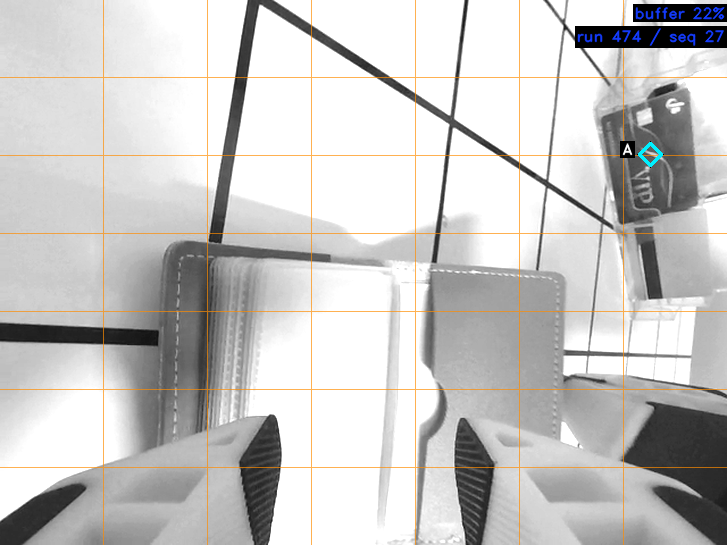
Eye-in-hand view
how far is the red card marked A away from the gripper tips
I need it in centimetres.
32.7

